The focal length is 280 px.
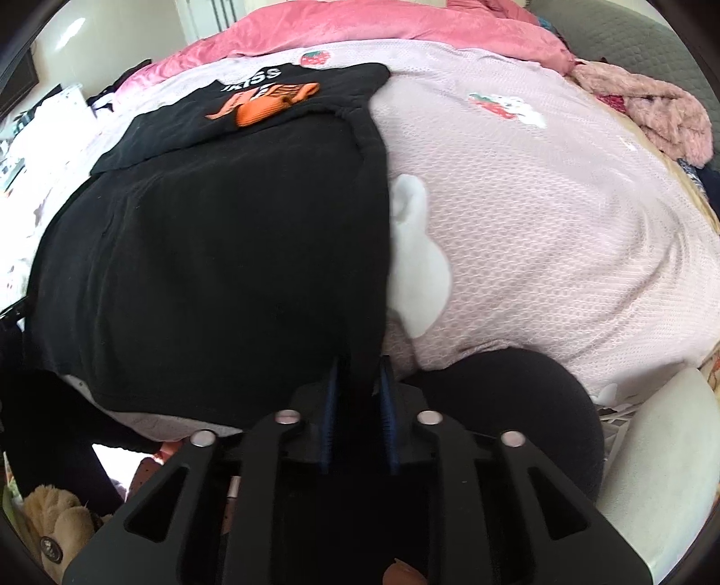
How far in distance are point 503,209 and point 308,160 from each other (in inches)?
4.65

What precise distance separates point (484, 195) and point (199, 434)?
0.170 m

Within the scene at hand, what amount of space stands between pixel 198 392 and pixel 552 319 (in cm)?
18.4

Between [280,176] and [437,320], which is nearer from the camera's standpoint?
[437,320]

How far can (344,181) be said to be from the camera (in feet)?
0.453

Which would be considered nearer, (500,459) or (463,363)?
(500,459)

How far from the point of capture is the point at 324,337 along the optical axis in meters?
0.118

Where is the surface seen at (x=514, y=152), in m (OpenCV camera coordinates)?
(0.113, -0.104, 0.157)

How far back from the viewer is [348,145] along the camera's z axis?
0.528 ft

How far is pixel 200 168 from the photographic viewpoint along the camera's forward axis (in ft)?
0.551

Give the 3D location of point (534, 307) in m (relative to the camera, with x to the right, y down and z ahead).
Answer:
(0.088, 0.006, 0.118)

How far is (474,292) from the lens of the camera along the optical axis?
12.3cm

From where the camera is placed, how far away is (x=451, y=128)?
0.181m

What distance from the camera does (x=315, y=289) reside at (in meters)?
0.120

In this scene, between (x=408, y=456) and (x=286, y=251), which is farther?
(x=286, y=251)

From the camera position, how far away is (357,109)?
0.601ft

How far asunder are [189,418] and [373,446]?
0.097m
